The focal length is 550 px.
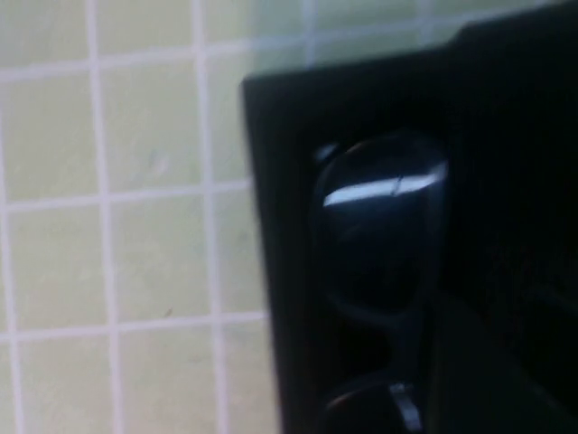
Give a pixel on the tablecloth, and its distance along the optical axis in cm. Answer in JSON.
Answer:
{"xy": [117, 226], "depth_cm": 21.3}

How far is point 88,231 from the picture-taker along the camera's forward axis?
0.702ft

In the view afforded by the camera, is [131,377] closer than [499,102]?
No

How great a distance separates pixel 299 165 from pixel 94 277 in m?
0.093

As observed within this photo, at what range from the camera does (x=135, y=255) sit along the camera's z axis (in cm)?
21.3

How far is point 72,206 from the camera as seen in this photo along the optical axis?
0.702 feet

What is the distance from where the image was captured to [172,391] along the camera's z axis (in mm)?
214

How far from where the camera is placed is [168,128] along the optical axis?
0.212m

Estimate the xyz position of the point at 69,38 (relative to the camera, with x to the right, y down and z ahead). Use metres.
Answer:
(-0.083, -0.073, 0.212)

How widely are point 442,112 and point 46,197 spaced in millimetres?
150

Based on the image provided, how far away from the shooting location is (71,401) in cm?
21.6

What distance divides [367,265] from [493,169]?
5.1 cm

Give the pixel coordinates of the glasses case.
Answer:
(281, 226)

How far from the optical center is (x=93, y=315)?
215mm

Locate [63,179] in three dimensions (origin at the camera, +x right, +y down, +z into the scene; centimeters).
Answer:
(-8.7, -1.9, 21.4)

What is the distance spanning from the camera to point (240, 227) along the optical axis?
0.211m

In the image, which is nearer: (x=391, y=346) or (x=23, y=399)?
(x=391, y=346)

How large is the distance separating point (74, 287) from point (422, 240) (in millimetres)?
134
